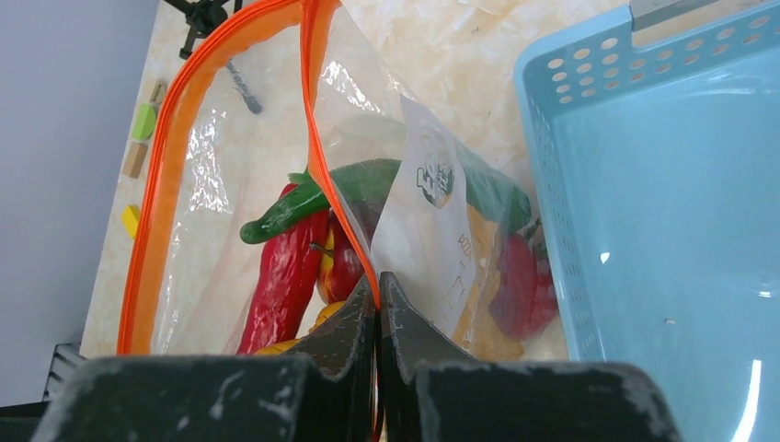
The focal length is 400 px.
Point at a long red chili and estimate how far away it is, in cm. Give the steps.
Location: (291, 258)
Opposite edges: (269, 344), (300, 220)
Size in pixels = √((300 - 269)² + (344 - 220)²) = 128 px
Real size ≈ 5.7 cm
Depth = focal length · real size / size in pixels = 400 · 5.7 / 128 = 17.8 cm
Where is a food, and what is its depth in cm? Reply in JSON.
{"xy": [342, 271], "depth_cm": 18.0}
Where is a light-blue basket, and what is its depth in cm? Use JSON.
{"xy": [651, 120], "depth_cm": 27.0}
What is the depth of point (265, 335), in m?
0.18
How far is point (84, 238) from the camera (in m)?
0.64
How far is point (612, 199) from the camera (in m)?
0.28
